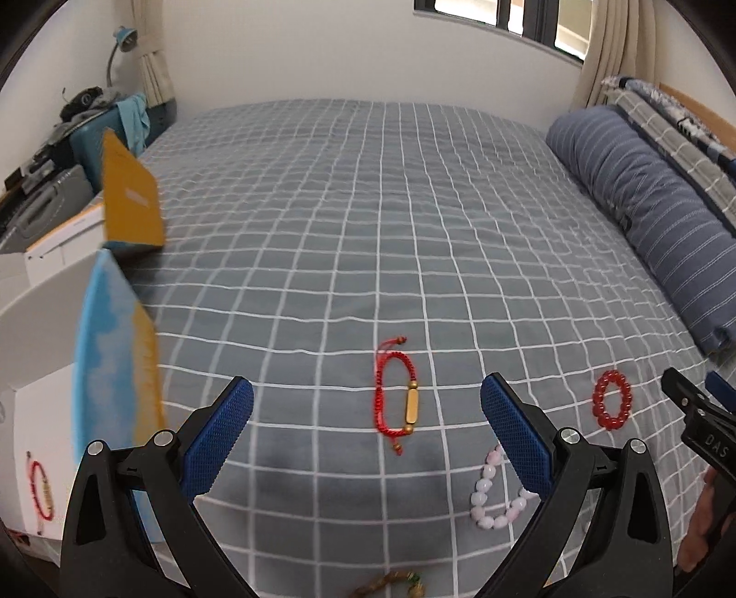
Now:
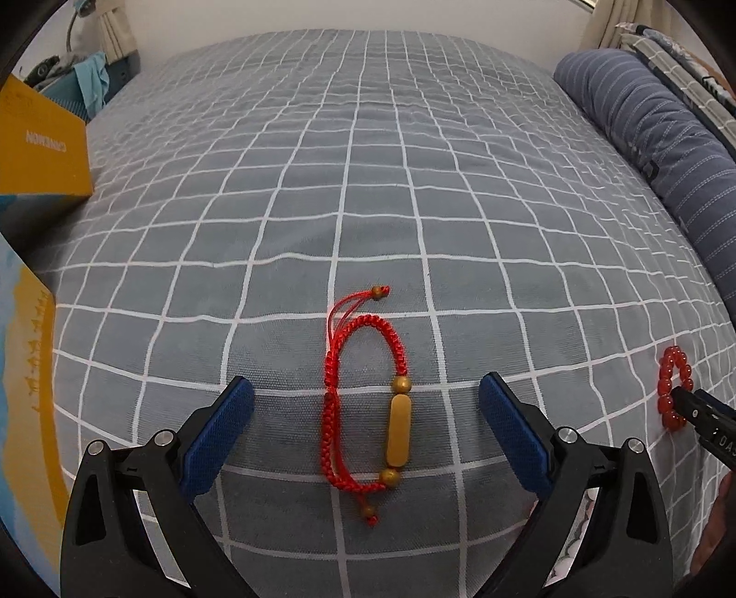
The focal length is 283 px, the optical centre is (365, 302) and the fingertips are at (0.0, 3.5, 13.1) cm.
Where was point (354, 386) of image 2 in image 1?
[390, 386]
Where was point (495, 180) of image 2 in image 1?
[477, 261]
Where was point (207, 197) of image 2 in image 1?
[285, 272]
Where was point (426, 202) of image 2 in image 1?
[429, 284]
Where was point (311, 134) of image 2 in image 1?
[350, 225]
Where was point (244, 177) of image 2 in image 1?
[309, 259]
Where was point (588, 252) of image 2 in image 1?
[539, 310]
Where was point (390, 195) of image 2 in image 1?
[407, 279]
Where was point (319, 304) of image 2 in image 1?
[370, 346]
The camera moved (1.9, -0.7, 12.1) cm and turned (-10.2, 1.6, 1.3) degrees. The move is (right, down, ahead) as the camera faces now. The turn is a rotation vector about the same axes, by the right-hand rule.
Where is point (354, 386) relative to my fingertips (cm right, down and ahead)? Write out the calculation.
Match in image 1: (390, 386)
Lens distortion: small
Without the rotation = (390, 386) rotated by (10.2, -1.6, -1.3) degrees = (383, 333)
Shift in y = 333 - 386 = -53 px
Pixels from centre = 333 - 302 = 31 px
Depth = (focal length * move down - pixels from centre * move ahead) / shift = (283 * (-0.7) - 31 * 12.1) / (-53) = (-198.1 - 375.1) / (-53) = -573.2 / (-53) = 10.8 cm
Right of the camera = (x - centre x) * depth / focal length = (354 - 365) * 10.8 / 283 = -0.4 cm
Down from the camera = (y - centre y) * depth / focal length = (386 - 302) * 10.8 / 283 = 3.2 cm
From the fingertips = (right, down, depth) - fingertips = (-0.4, 3.2, 10.8) - (0.0, 3.5, 13.1) = (-0.4, -0.3, -2.3) cm
Is that point where the fingertips would close? yes
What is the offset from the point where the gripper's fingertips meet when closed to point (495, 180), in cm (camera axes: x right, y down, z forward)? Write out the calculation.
Match in image 1: (477, 261)
Lens distortion: too large to triangulate
Depth by eye ≈ 21.9 cm
Right of the camera ≈ 11.7 cm
Down from the camera ≈ -11.0 cm
From the fingertips = (right, down, depth) - fingertips = (11.7, -11.0, 21.9) - (0.0, 3.5, 13.1) = (11.7, -14.5, 8.8) cm
Is that point where the fingertips would close? no
